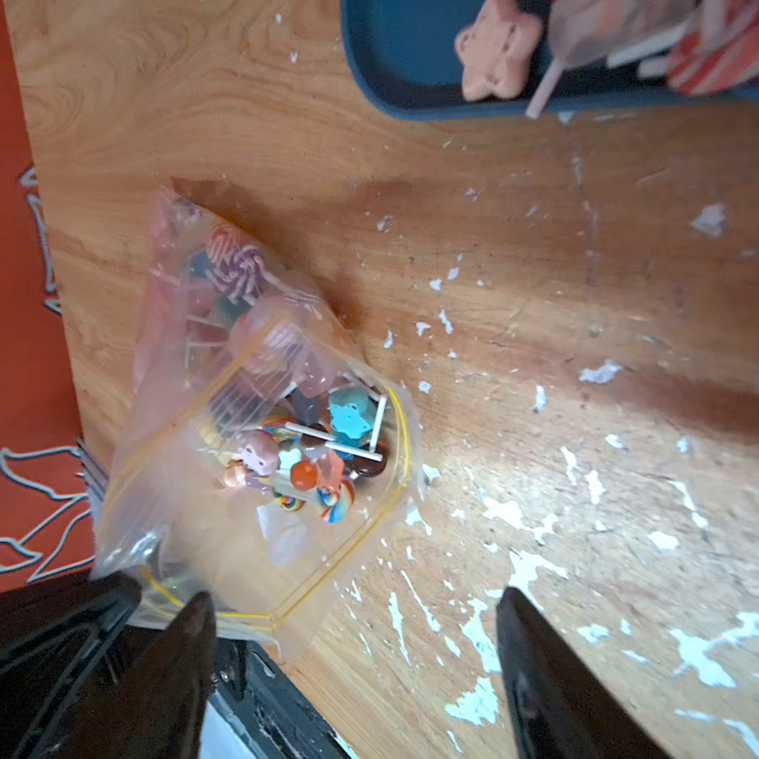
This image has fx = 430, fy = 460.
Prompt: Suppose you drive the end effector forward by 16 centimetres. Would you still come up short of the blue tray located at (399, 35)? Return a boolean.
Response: false

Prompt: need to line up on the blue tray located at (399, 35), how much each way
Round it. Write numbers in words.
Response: right one centimetre, then up twelve centimetres

